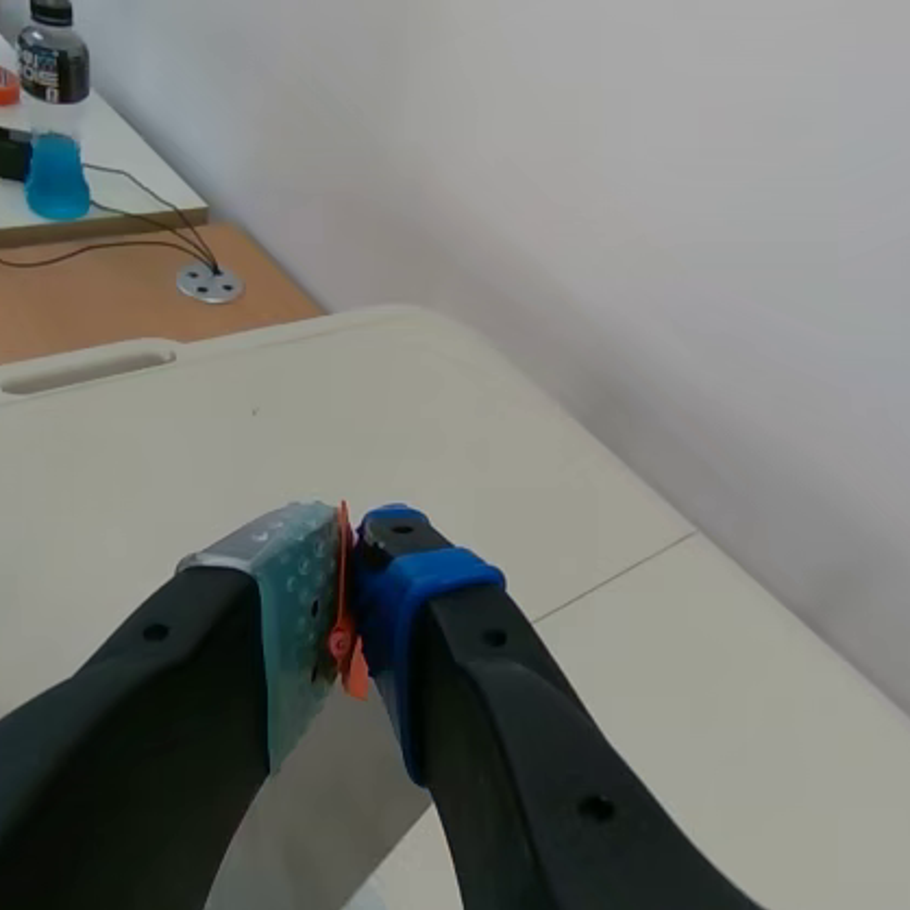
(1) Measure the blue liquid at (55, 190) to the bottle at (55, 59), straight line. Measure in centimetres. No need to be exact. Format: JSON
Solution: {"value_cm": 15}
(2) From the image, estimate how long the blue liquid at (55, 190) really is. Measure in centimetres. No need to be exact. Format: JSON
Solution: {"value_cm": 9}
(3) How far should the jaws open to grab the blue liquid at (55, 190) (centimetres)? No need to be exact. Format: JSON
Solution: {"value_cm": 6}
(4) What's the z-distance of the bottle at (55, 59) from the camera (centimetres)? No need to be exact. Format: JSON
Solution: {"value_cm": 83}
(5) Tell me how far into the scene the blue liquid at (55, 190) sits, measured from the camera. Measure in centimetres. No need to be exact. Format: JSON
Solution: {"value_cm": 94}
